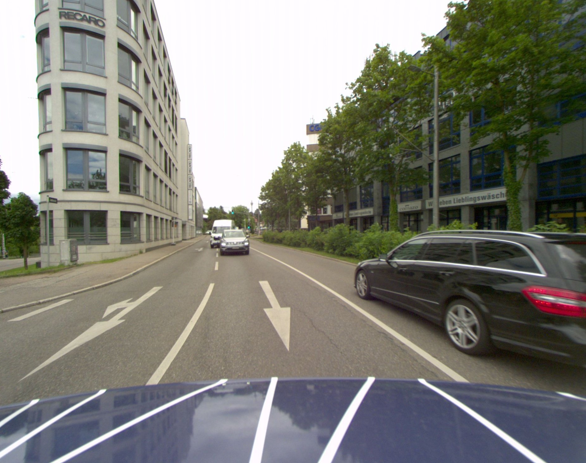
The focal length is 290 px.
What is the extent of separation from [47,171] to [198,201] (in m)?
60.4

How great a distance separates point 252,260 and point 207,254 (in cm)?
532

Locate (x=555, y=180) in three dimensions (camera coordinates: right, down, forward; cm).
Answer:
(1344, -259, 1578)

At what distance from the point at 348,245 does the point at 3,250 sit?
99543 mm

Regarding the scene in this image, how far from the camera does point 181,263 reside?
1440 cm

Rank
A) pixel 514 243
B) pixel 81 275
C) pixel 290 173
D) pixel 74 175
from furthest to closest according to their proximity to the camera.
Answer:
pixel 290 173
pixel 74 175
pixel 514 243
pixel 81 275

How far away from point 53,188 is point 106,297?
12630 millimetres

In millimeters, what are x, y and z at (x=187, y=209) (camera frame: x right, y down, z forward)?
(-18195, -3674, 47714)

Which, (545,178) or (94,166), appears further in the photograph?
(94,166)

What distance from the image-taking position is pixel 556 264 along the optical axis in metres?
2.85

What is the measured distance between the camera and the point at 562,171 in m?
15.5

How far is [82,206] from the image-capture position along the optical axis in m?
15.6

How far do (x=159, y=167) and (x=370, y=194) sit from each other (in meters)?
21.8

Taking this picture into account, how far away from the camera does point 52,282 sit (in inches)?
358

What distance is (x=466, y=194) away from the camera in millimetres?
20128

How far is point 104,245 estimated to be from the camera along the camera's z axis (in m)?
16.2

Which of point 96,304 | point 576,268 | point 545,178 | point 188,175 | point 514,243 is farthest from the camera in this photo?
point 188,175

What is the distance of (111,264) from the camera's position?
529 inches

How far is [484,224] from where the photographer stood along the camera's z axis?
21939 millimetres

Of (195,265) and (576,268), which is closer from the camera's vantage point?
(576,268)

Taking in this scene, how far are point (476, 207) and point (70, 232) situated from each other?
27.5m

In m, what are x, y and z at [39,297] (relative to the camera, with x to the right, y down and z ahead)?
(-6.84, 1.77, 7.23)

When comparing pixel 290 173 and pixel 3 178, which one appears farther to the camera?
pixel 290 173
